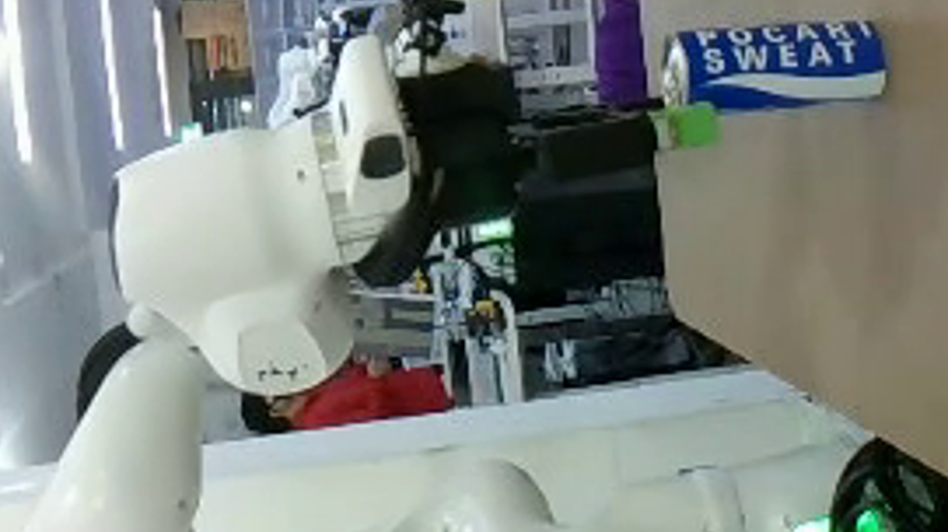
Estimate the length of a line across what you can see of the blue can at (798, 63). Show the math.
Real size ~ 13.8 cm
Opposite edges: (661, 74), (884, 57)
Size in pixels = sqrt((884 - 661)**2 + (74 - 57)**2) = 224 px
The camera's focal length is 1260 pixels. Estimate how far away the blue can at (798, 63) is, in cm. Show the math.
Depth = focal length * real size / size in pixels = 1260 * 13.8 / 224 = 77.6 cm
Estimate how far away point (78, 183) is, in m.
5.218
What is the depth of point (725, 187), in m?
1.082
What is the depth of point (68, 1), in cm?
529.3
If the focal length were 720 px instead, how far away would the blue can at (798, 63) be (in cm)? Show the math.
Depth = focal length * real size / size in pixels = 720 * 13.8 / 224 = 44.4 cm
